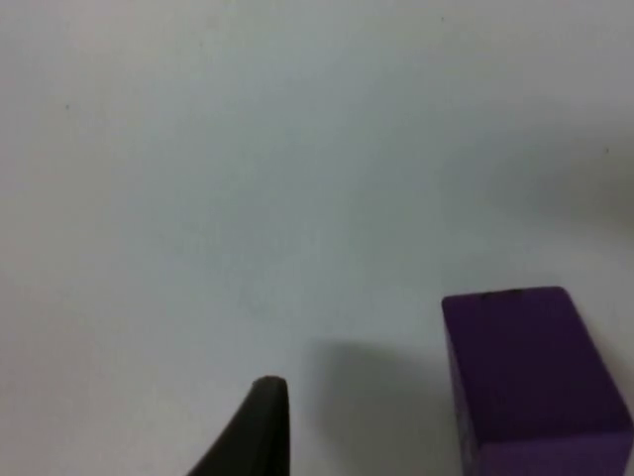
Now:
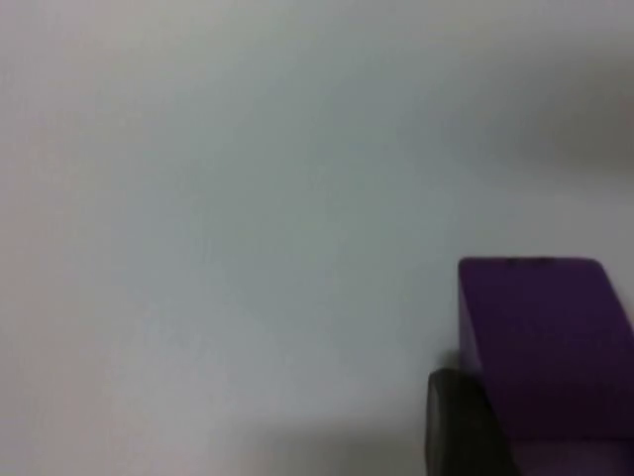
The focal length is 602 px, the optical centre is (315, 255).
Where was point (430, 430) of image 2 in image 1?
on the gripper
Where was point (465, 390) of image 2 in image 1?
on the gripper
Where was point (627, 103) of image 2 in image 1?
[627, 177]
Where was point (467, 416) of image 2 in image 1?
on the gripper
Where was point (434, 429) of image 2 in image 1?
on the gripper
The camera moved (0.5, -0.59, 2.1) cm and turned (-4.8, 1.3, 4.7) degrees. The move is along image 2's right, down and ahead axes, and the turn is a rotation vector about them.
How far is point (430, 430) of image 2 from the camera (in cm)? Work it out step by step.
Match in image 1: it moves with the camera, so can't triangulate
Depth ≈ 11.5 cm
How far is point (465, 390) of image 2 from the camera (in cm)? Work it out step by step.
Match in image 1: it moves with the camera, so can't triangulate
Depth ≈ 10.5 cm
